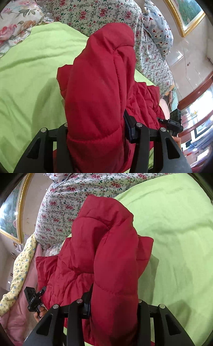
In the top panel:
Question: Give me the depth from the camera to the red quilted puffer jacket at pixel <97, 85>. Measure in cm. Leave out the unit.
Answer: 7.0

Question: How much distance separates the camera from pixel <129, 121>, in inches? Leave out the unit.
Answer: 3.4

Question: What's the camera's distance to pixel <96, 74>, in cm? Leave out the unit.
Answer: 7.3

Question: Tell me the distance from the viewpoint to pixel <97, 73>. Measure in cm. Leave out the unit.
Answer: 7.3

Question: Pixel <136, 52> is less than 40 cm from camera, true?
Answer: No

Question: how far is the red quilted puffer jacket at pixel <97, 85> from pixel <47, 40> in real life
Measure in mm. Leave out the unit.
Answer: 320

